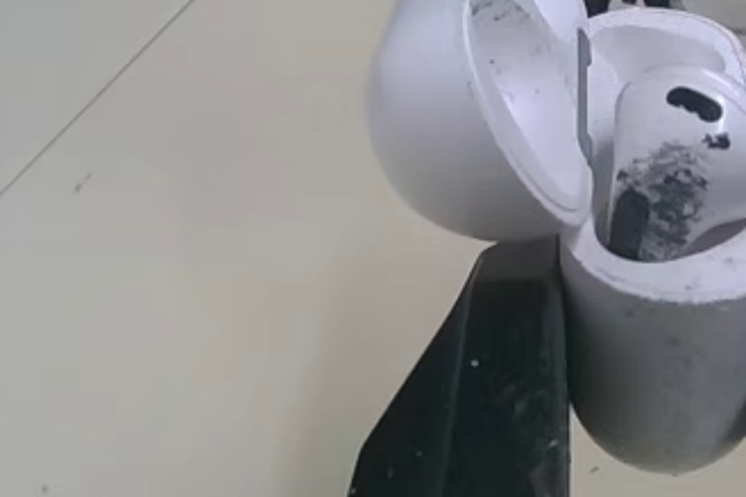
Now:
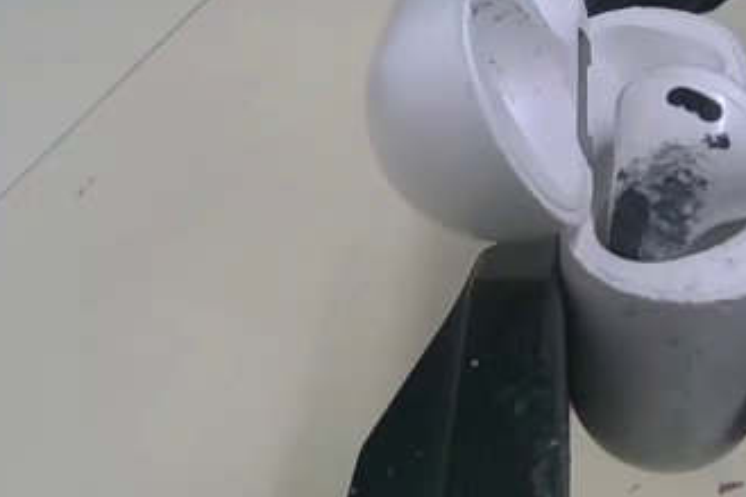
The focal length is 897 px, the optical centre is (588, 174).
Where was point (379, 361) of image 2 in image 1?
[367, 340]
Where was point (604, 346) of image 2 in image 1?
on the gripper
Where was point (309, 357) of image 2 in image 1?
[301, 336]
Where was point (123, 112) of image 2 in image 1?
[123, 101]
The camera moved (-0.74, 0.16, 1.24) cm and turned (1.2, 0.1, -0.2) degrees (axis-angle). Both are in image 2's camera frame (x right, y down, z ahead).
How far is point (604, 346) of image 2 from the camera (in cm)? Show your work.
Same point in image 1: it moves with the camera, so can't triangulate
Depth by eye ≈ 7.5 cm
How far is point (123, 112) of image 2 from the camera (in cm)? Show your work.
Same point in image 1: (123, 101)
Lens distortion: small
With the camera's turn undone = (123, 101) rotated by (-1.2, -0.1, 0.2) degrees = (122, 118)
Shift in y = 118 - 112 = 6 px, too small to triangulate
Depth by eye ≈ 35.3 cm
